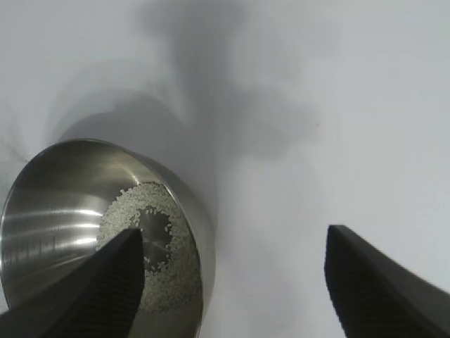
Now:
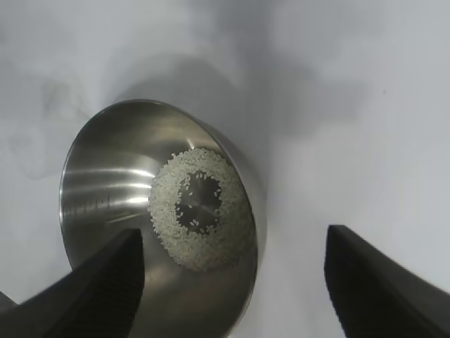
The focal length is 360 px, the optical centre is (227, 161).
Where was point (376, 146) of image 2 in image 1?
[314, 174]
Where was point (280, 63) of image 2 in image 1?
[222, 99]
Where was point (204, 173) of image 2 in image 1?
[154, 208]
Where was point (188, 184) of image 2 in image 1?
[137, 221]
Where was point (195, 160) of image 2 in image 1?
[144, 196]
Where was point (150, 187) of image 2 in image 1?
[98, 226]
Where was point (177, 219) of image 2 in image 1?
hidden
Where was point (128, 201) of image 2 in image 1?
[75, 242]
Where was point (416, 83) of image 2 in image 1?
[345, 115]
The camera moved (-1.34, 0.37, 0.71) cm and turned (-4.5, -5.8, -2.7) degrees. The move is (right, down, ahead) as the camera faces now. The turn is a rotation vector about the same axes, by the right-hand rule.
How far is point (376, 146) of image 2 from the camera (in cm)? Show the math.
In image 1: (314, 174)
Lens distortion: small
Without the rotation = (314, 174) rotated by (4.5, 5.8, 2.7) degrees = (354, 151)
Shift in x = 354 - 376 = -22 px
Pixels from centre = 354 - 227 = 127 px
Depth = (focal length · move right - pixels from centre · move ahead) / shift = (360 · (-1.34) - 127 · 0.71) / (-22) = (-482.4 - 90.17) / (-22) = -572.57 / (-22) = 26.0 cm
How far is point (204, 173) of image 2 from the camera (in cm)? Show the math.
In image 1: (154, 208)
Lens distortion: small
Without the rotation = (154, 208) rotated by (4.5, 5.8, 2.7) degrees = (190, 176)
Shift in x = 190 - 204 = -14 px
Pixels from centre = 190 - 227 = -37 px
Depth = (focal length · move right - pixels from centre · move ahead) / shift = (360 · (-1.34) - (-37) · 0.71) / (-14) = (-482.4 - (-26.27)) / (-14) = -456.13 / (-14) = 32.6 cm
